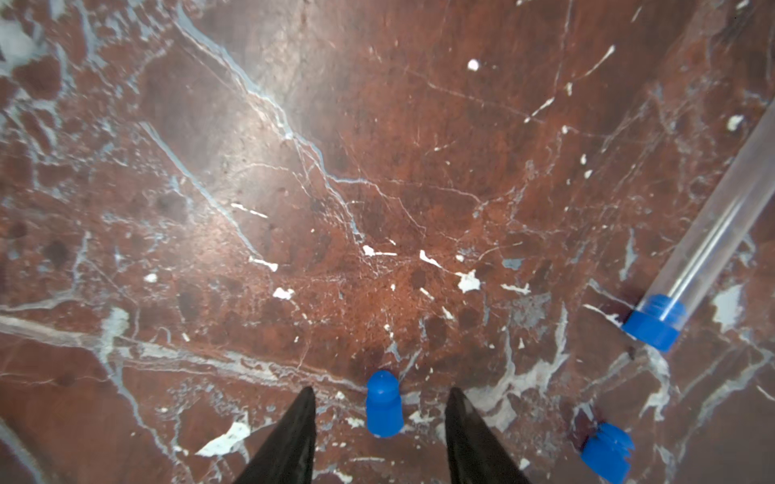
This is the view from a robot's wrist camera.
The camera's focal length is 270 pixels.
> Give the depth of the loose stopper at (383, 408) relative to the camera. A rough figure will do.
12 cm.
